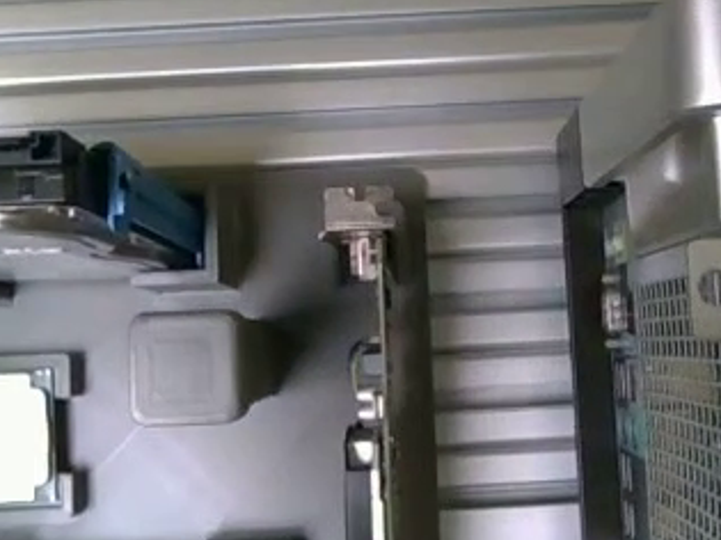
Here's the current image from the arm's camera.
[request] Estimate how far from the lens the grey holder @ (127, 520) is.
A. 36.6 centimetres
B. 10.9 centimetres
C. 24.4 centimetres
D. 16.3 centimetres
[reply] A. 36.6 centimetres
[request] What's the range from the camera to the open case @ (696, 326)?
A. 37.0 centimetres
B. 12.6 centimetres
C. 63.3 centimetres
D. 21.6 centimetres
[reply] D. 21.6 centimetres
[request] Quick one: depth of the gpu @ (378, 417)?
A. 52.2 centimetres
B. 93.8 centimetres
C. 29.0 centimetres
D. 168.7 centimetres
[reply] C. 29.0 centimetres
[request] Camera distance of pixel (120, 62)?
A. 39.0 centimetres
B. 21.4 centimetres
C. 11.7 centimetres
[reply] A. 39.0 centimetres
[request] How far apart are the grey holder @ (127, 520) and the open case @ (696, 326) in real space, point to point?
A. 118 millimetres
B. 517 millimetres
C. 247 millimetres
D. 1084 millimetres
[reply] C. 247 millimetres
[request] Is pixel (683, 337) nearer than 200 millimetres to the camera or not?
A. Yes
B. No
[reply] B. No
